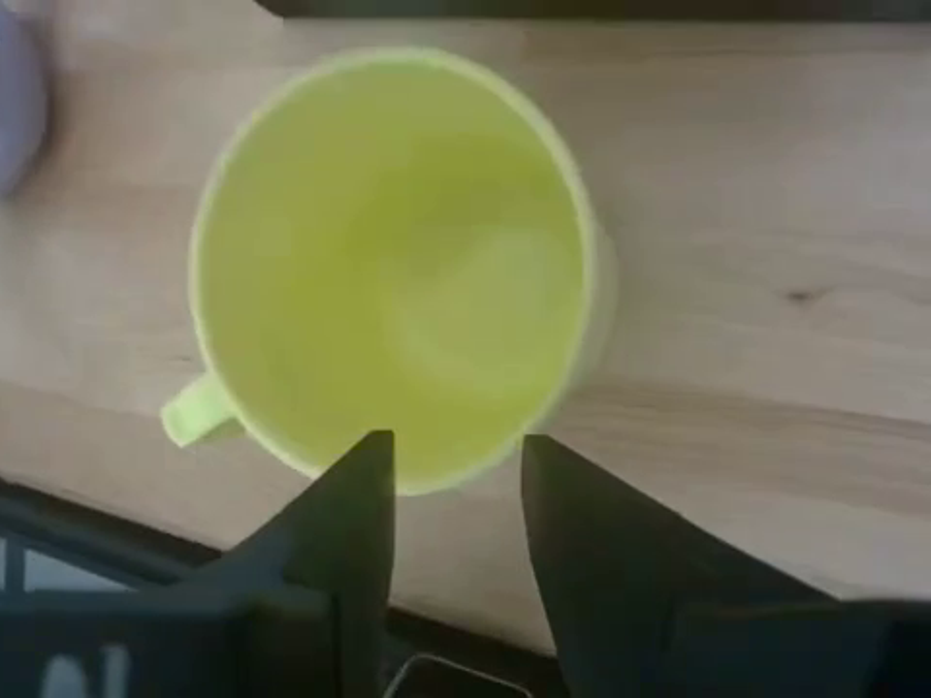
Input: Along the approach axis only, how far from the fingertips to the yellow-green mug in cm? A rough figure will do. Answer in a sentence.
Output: The yellow-green mug is 10 centimeters ahead.
